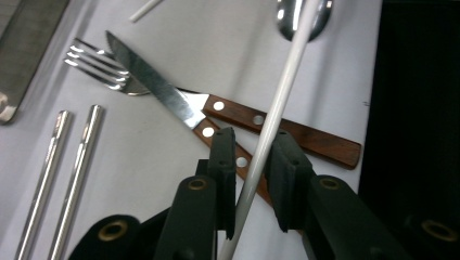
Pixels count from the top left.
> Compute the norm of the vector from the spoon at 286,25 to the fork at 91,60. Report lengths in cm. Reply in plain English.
The spoon at 286,25 and the fork at 91,60 sit about 14.8 cm from each other.
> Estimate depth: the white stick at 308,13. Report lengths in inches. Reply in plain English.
Looking through the camera, the white stick at 308,13 is about 3.4 in away.
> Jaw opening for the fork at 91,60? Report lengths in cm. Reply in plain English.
Side to side, the width of the fork at 91,60 is about 2.0 cm.
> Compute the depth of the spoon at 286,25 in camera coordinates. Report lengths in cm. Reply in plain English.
In camera coordinates, the spoon at 286,25 has a depth of 16.4 cm.
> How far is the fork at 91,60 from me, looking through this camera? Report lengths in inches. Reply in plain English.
The fork at 91,60 appears at a camera distance of 7.1 in.
